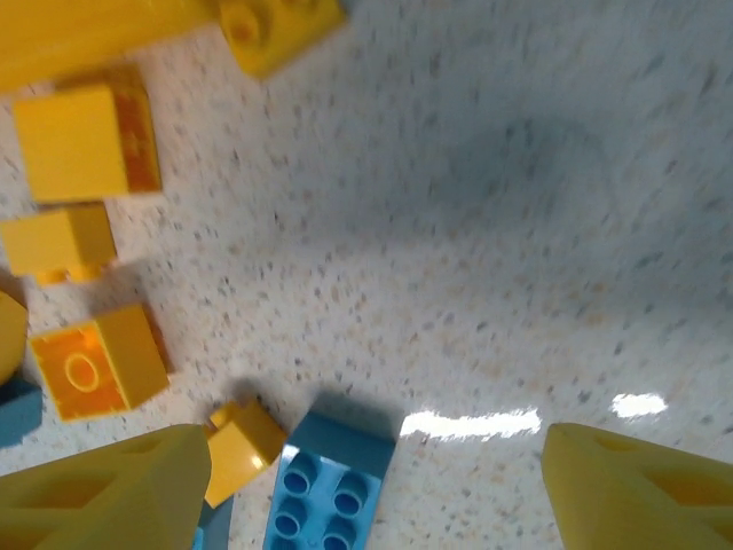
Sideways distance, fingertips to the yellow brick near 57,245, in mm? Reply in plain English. The off-center distance of the yellow brick near 57,245 from the gripper centerline is 103 mm left.
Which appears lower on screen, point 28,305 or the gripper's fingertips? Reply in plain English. The gripper's fingertips are lower in the picture.
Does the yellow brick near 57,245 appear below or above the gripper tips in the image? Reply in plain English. In the image, the yellow brick near 57,245 is above the gripper tips.
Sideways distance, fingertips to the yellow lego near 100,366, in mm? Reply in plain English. The off-center distance of the yellow lego near 100,366 from the gripper centerline is 88 mm left.
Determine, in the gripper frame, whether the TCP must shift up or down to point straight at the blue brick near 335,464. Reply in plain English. In the gripper's own frame, pointing straight at the blue brick near 335,464 requires the gripper to move down.
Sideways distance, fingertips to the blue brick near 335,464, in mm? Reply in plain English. The off-center distance of the blue brick near 335,464 from the gripper centerline is 11 mm left.
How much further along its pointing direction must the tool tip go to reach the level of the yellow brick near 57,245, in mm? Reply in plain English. Along the tool axis, the yellow brick near 57,245 sits beyond the tool tip by 66 mm.
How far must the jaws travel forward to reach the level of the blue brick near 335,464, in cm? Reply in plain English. The remaining forward travel before the fingers are even with the blue brick near 335,464 is 2.6 cm.
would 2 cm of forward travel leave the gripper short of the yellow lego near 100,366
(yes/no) Yes.
